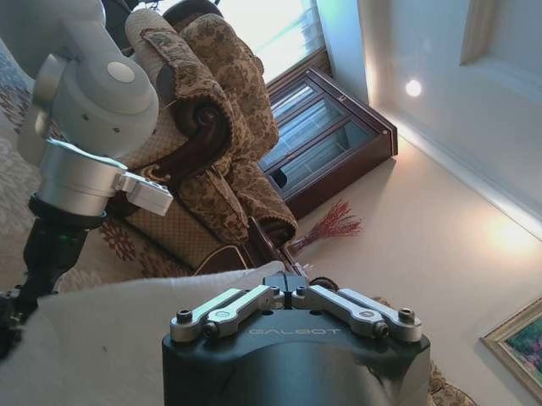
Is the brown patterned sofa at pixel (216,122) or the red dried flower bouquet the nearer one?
the brown patterned sofa
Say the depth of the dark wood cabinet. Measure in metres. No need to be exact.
3.57 m
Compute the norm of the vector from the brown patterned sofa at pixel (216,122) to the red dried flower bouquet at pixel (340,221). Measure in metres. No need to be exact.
2.28 m
